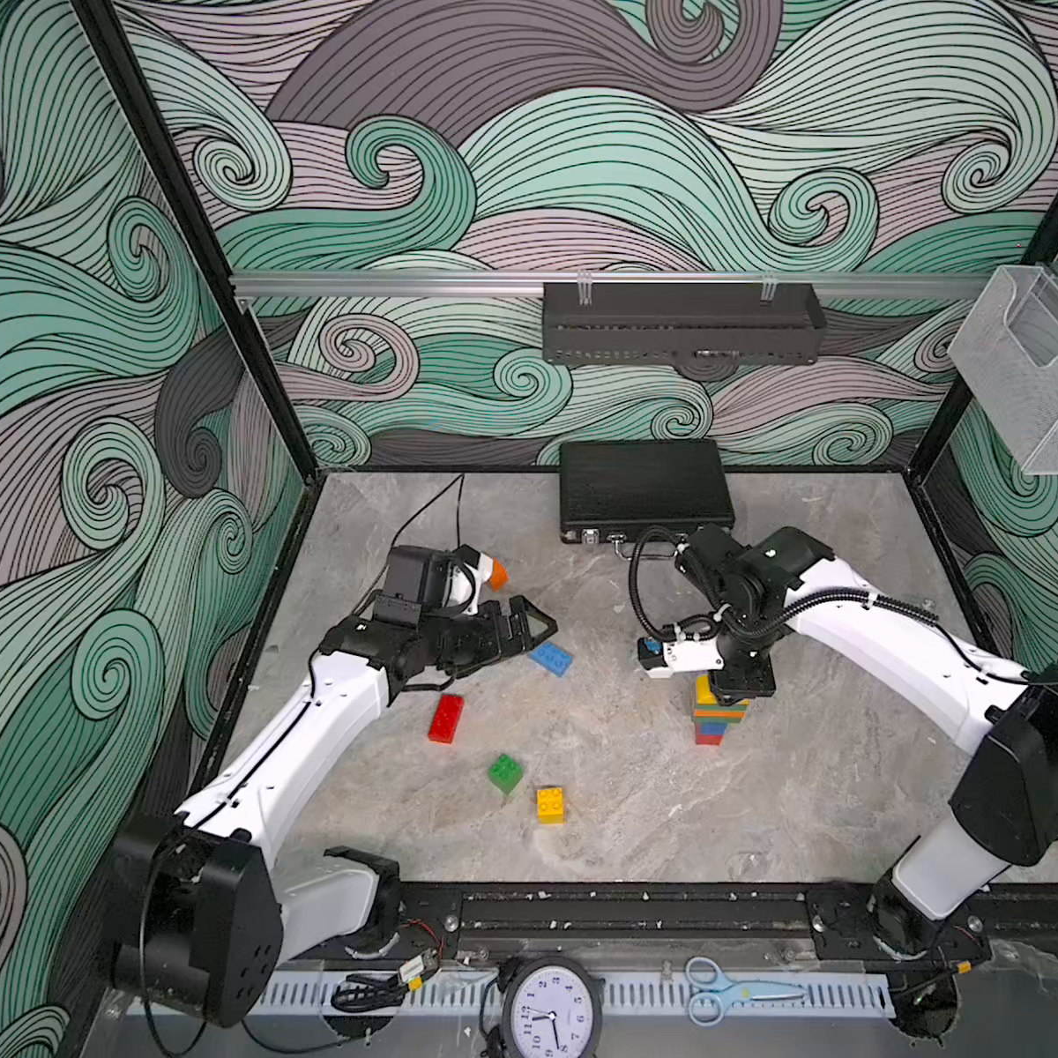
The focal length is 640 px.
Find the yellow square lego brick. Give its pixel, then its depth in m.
(550, 802), 0.807 m
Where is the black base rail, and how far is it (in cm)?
(748, 906), 76.9 cm
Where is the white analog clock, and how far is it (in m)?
(553, 1007), 0.679 m
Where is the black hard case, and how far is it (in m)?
(606, 490), 1.134 m
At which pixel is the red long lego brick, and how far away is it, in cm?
(450, 708), 90.9 cm
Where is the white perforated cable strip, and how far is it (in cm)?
(651, 994), 71.1 cm
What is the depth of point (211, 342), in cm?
97.0
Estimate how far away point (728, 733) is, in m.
0.90
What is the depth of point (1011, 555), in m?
1.02
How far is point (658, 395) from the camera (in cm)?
115.9
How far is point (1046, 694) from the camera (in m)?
0.47
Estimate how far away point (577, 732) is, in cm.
90.5
